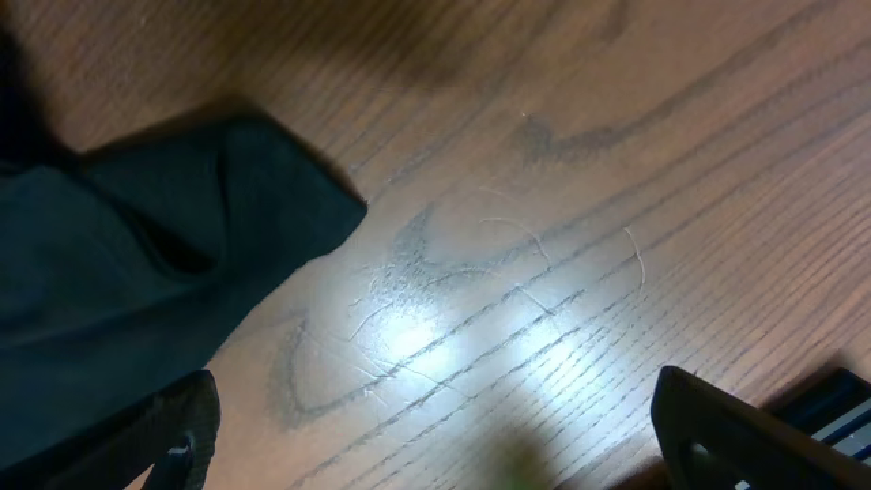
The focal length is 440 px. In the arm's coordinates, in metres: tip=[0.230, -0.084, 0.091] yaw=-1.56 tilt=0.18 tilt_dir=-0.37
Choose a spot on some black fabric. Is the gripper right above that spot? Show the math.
Black fabric: at (155, 240)
Where the gripper would land: (416, 261)
Gap right in the image ≈ -0.110 m
Gap up in the image ≈ 0.011 m
Image right, in the arm's axes = (cos(yaw), sin(yaw)) = (cos(-1.56), sin(-1.56)) = (0.011, -1.000)
Image up, in the arm's axes = (-sin(yaw), cos(yaw)) = (1.000, 0.011)
Move = gap right × image right + gap up × image up = -0.110 × (0.011, -1.000) + 0.011 × (1.000, 0.011) = (0.010, 0.110) m
New position = tip + move = (0.230, -0.084) + (0.010, 0.110) = (0.240, 0.026) m
Distance to move = √(0.010² + 0.110²) = 0.110 m
Lined up (within 0.02 m)? 0.110 ≥ 0.02, so no
